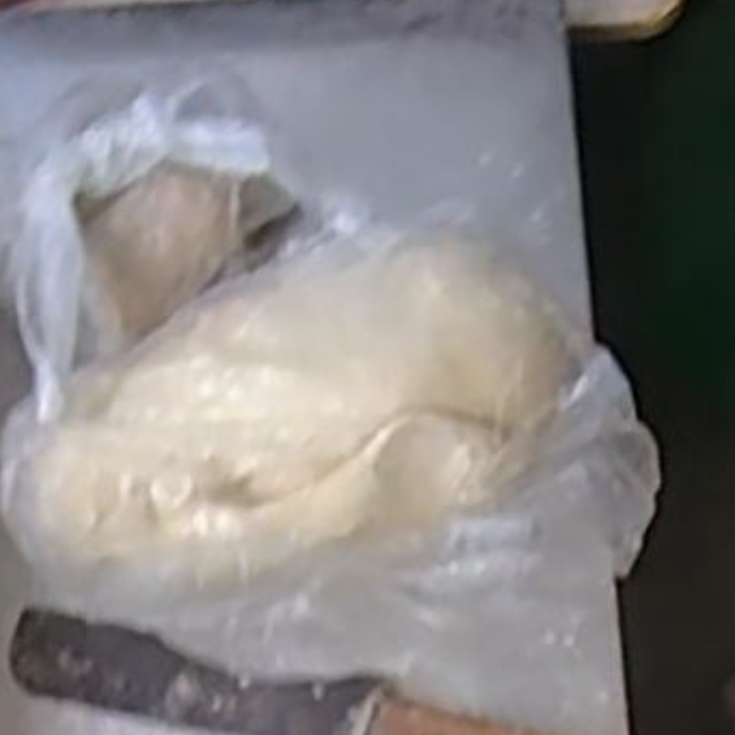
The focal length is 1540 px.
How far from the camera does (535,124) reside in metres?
0.702

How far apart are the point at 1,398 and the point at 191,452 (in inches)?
5.78

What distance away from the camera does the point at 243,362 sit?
23.34 inches

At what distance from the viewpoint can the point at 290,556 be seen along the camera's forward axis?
1.872 ft

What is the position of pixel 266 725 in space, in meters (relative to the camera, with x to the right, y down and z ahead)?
(-0.039, 0.141, 0.609)

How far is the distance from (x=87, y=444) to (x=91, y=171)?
5.03 inches

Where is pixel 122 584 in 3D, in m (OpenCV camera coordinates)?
(-0.088, 0.078, 0.560)

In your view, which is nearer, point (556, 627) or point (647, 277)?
point (556, 627)

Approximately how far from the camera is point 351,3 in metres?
0.737

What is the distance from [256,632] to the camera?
53.2 cm

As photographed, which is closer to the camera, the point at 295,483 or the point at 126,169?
the point at 295,483

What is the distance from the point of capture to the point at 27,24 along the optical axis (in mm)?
757

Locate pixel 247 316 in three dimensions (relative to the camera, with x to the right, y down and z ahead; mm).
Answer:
(-46, -20, 608)

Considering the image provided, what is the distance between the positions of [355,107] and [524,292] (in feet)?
0.504

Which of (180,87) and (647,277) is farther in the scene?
(647,277)

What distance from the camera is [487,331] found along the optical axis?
1.917ft

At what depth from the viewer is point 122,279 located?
0.653 meters

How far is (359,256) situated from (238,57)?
0.507ft

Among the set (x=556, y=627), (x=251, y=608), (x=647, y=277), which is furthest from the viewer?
(x=647, y=277)

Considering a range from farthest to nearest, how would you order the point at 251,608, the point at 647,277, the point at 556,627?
the point at 647,277 > the point at 556,627 > the point at 251,608

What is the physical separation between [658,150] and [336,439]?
19.07 inches

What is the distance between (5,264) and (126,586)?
14.8cm

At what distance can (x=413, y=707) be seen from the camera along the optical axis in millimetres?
592
